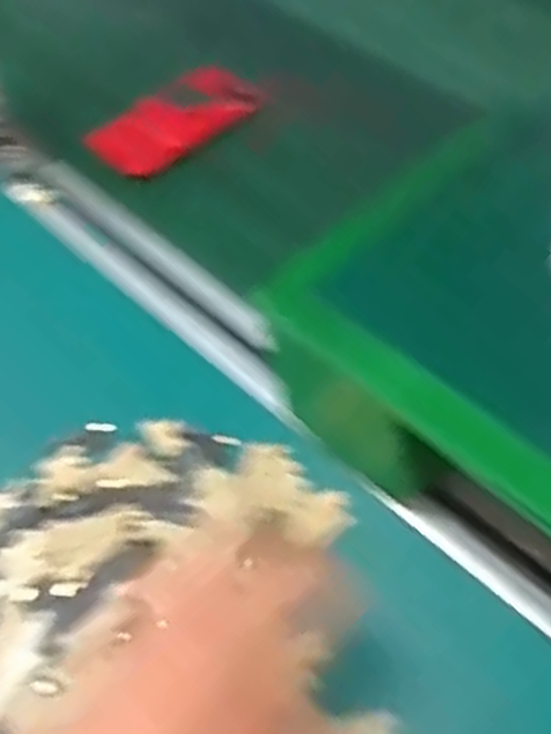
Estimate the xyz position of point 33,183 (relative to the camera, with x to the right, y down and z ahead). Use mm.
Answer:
(-173, -132, 696)

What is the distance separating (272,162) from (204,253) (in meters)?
0.095

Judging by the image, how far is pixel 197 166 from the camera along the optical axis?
0.722 meters

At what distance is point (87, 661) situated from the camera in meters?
0.491

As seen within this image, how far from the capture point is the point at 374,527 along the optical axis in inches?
19.61

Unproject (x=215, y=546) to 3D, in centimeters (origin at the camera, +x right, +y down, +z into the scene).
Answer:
(-3.0, 9.2, 50.9)

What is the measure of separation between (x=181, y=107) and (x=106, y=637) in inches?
15.51

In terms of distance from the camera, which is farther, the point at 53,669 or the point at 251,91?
the point at 251,91

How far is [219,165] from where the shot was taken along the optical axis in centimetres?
73.5

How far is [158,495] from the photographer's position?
523 millimetres

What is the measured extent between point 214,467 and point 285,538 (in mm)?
57

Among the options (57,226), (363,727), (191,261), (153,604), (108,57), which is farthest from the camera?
(108,57)

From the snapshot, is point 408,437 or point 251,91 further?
point 251,91

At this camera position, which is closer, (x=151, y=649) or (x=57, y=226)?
(x=151, y=649)

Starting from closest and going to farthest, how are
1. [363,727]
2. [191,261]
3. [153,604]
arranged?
[363,727], [153,604], [191,261]

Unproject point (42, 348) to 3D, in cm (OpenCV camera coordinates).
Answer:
(-22.4, -2.0, 95.3)

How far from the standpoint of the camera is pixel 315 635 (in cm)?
47.9

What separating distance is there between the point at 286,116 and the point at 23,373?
1.344ft

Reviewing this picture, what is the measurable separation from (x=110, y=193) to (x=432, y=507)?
345 mm

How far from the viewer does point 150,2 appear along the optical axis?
1.121 metres

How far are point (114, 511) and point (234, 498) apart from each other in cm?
6.3

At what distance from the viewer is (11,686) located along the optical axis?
489mm

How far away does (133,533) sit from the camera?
512 mm
